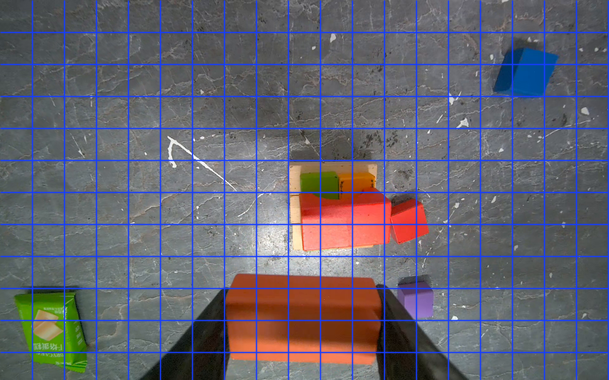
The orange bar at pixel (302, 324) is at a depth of 82mm.
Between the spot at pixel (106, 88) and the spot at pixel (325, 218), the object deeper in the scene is the spot at pixel (106, 88).
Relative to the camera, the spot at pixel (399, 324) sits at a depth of 69mm.
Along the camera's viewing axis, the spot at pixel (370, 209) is 140mm out.
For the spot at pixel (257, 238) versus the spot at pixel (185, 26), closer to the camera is the spot at pixel (185, 26).
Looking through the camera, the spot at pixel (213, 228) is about 202mm away.
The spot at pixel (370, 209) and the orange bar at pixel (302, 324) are 80mm apart.
